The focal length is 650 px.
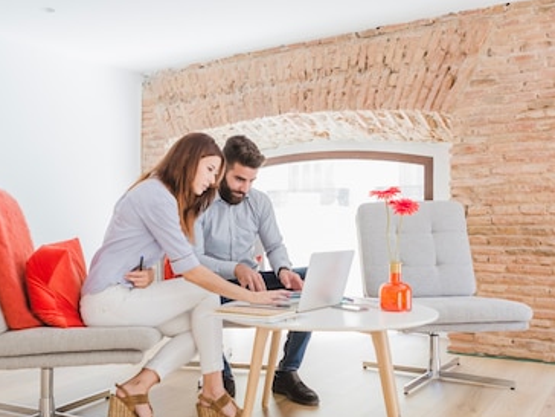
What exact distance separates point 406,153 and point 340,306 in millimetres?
3237

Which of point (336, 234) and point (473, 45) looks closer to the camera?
point (473, 45)

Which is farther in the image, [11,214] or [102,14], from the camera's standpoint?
[102,14]

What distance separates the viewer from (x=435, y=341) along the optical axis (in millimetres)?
3454

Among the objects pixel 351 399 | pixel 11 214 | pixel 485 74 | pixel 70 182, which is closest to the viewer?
pixel 11 214

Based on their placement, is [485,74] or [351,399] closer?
[351,399]

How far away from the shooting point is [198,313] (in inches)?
97.1

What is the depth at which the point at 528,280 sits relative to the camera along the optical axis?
4186mm

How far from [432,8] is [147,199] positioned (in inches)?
113

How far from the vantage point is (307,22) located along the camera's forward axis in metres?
4.69

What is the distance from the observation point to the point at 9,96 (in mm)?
4775

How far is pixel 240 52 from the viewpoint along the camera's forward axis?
5445 millimetres

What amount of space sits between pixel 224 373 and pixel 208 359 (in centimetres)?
76

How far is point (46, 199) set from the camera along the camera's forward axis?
505 centimetres

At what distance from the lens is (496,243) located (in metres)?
4.28

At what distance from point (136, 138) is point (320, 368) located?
10.5ft

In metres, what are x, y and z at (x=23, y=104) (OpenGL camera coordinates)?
(-1.94, 0.79, -4.88)

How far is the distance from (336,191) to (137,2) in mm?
2644

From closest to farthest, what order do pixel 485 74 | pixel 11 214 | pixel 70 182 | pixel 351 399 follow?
pixel 11 214 < pixel 351 399 < pixel 485 74 < pixel 70 182

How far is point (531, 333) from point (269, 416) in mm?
2161

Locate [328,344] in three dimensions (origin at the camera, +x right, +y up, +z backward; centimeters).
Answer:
(34, -90, -438)

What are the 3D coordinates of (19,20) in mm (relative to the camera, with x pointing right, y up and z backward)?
(-1803, 1309, -4452)

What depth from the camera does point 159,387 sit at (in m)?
3.18
